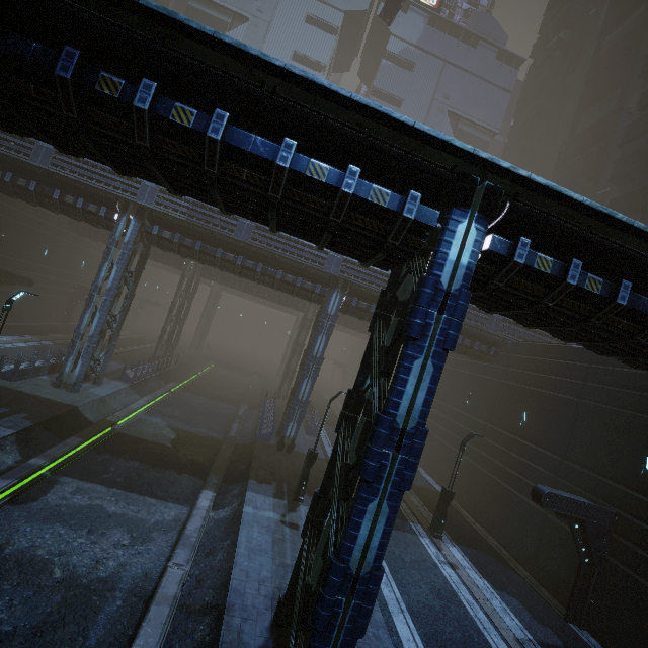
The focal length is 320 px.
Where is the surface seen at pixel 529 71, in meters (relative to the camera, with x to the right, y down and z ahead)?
(36.80, -45.34, 58.16)

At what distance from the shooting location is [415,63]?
4912 centimetres

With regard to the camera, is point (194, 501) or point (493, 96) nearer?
point (194, 501)

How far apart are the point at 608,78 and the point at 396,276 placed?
5733 cm

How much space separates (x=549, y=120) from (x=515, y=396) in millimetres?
54266

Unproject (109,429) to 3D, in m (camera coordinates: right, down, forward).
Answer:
(-12.13, 6.00, 18.36)

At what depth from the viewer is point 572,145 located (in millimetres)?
44719

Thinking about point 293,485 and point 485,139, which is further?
point 485,139

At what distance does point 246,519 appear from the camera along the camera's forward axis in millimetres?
12945

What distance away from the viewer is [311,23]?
47.2 m

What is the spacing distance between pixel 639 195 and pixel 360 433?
38319mm

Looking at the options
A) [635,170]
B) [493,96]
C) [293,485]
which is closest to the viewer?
[293,485]

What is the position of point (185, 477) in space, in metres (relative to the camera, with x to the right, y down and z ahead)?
(-7.06, 7.83, 16.55)

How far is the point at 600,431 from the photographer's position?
15.3 meters

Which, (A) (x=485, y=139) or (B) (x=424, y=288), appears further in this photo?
(A) (x=485, y=139)

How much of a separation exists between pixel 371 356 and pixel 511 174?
5341 mm

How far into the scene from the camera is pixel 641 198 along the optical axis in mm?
29844

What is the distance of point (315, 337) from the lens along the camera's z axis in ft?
70.6

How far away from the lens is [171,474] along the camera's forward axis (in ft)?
53.8

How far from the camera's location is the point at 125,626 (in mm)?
8594

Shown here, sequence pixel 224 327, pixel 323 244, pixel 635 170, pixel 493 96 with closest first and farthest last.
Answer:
1. pixel 323 244
2. pixel 635 170
3. pixel 493 96
4. pixel 224 327

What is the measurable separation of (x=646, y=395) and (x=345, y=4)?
6131cm

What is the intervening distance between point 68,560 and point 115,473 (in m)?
5.36
